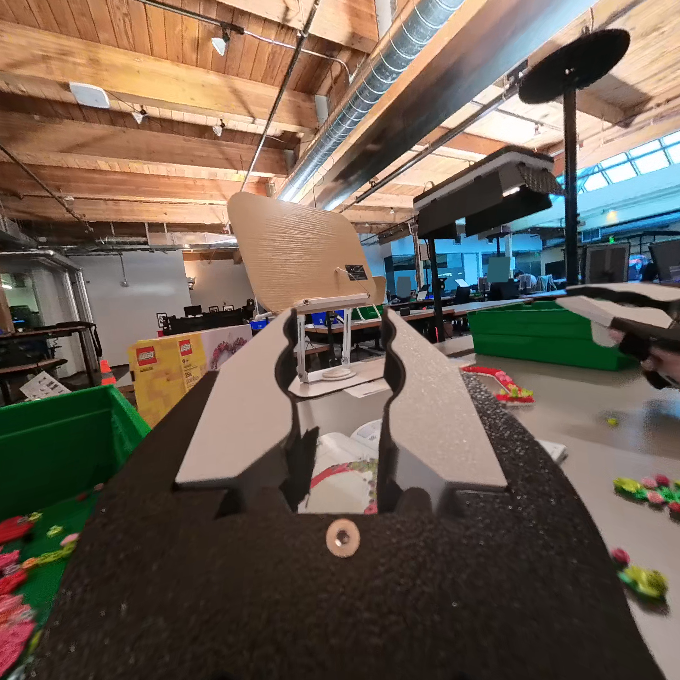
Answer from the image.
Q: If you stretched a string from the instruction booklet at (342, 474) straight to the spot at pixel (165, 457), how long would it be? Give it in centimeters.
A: ~19 centimeters
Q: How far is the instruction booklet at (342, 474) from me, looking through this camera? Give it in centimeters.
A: It's about 24 centimeters away.
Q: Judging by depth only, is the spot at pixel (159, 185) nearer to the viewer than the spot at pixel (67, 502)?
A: no
